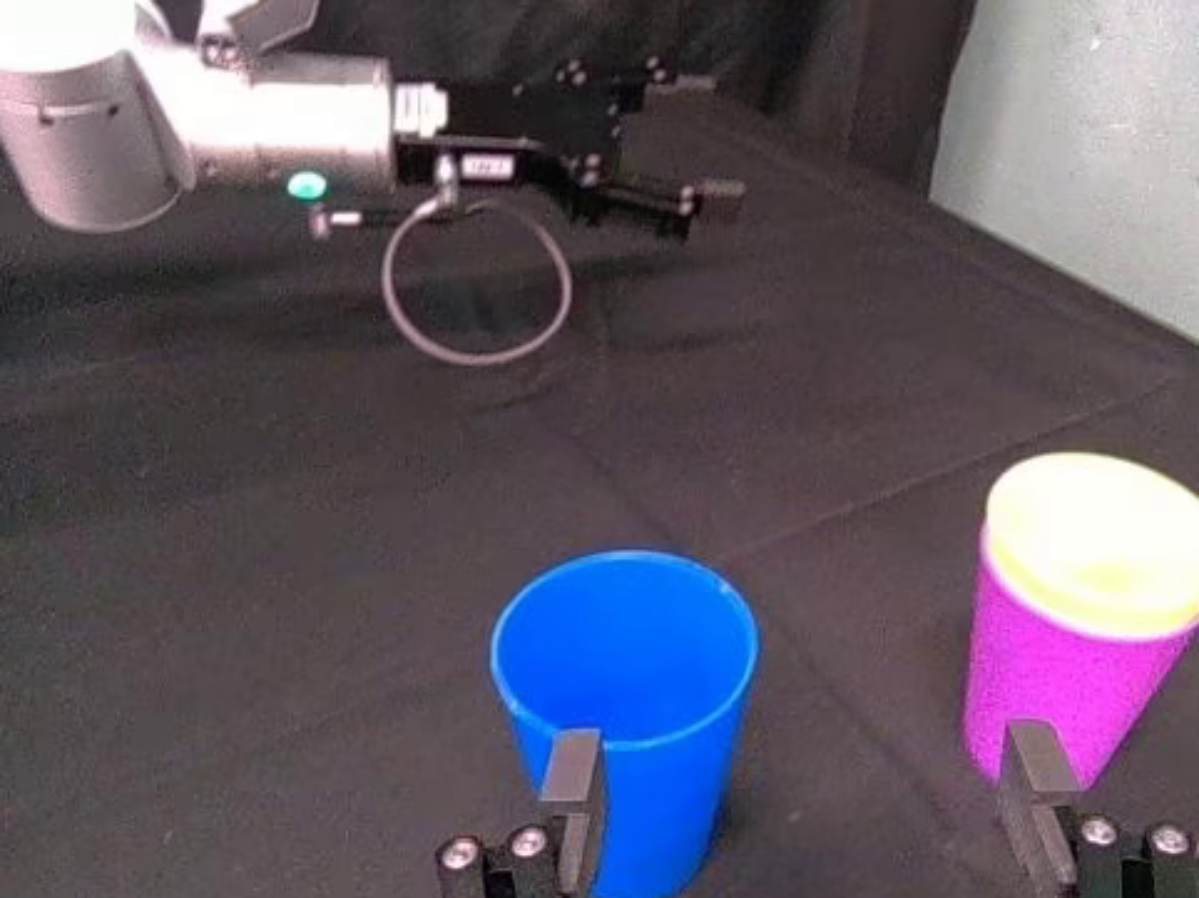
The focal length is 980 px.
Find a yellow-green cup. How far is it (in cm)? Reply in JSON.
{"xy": [1105, 541], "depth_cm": 26.5}
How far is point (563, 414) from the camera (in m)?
0.463
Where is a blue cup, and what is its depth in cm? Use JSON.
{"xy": [628, 705], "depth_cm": 28.7}
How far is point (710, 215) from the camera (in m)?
0.437
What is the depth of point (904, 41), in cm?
90.3
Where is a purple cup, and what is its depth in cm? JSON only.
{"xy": [1078, 682], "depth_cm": 26.0}
